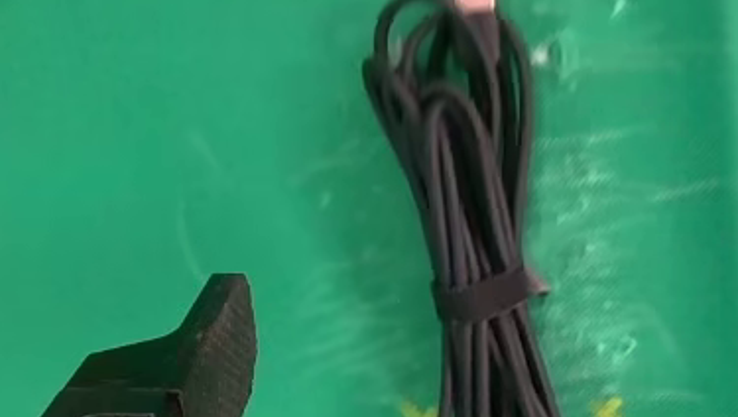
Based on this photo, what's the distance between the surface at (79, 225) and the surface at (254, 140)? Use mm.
72
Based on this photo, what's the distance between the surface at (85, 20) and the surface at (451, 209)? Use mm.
137
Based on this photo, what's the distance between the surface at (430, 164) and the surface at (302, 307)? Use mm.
71
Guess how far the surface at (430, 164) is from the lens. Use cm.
25.6
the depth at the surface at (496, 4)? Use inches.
10.1
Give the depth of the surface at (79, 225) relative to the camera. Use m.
0.308
